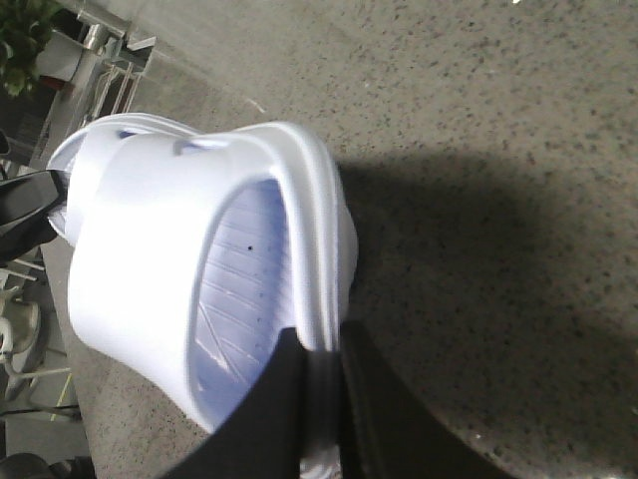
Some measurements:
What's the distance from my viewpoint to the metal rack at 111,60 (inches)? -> About 40.4in
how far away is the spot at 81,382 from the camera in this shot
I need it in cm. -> About 52.7cm
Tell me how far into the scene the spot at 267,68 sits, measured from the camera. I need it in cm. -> About 41.5cm
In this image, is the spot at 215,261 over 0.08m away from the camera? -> Yes
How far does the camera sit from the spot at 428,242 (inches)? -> About 8.6in
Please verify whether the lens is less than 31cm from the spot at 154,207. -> Yes
